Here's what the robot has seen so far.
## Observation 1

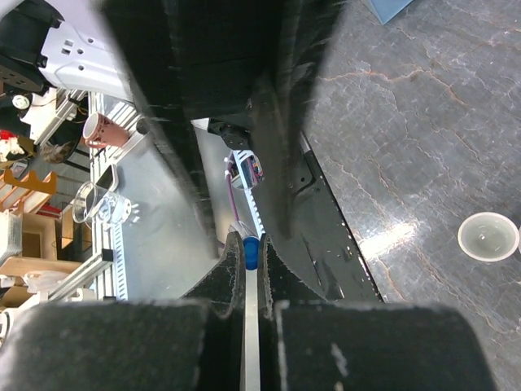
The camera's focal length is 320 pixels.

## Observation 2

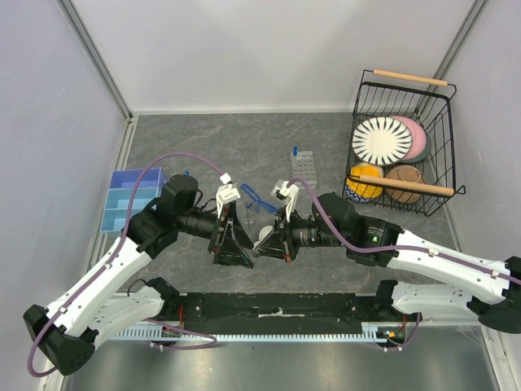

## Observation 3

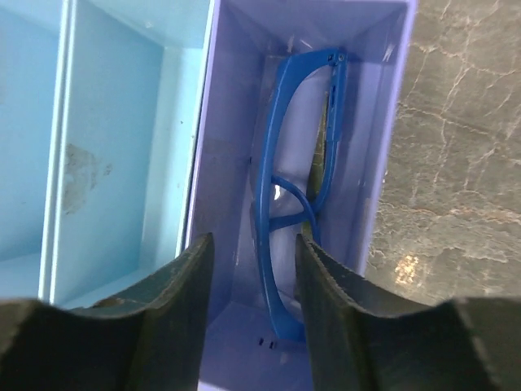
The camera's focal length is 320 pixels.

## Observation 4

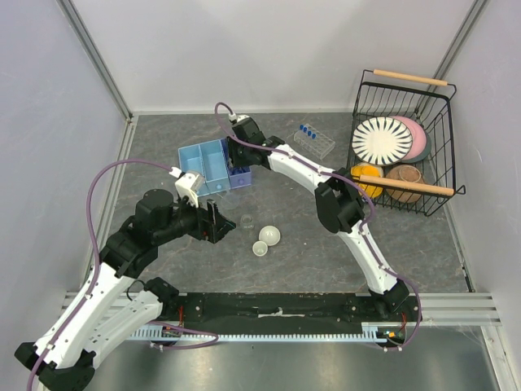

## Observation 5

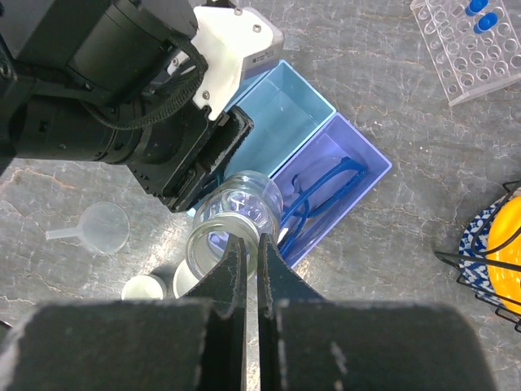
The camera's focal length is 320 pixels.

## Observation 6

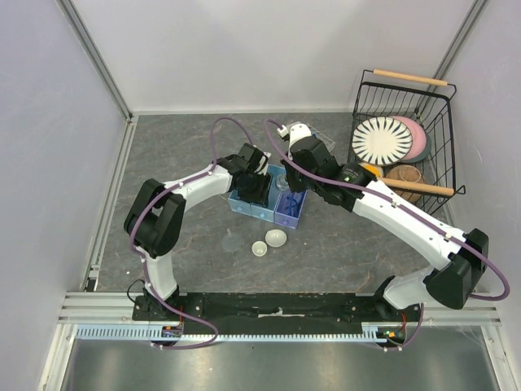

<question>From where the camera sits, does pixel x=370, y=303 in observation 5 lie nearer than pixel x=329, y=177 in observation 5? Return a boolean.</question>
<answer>true</answer>
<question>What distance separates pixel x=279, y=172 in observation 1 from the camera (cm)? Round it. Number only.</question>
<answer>15</answer>
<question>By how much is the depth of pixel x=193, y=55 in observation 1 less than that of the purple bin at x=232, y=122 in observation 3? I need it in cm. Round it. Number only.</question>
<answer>6</answer>
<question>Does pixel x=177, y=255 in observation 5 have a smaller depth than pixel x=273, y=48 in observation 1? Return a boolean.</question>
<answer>false</answer>
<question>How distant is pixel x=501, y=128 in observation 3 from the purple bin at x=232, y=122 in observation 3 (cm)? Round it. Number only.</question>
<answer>14</answer>
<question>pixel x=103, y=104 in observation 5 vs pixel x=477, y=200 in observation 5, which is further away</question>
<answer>pixel x=477, y=200 in observation 5</answer>
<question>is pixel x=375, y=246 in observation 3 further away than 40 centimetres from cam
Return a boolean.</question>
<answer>false</answer>
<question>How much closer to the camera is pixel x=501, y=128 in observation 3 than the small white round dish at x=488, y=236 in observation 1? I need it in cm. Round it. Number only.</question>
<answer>13</answer>
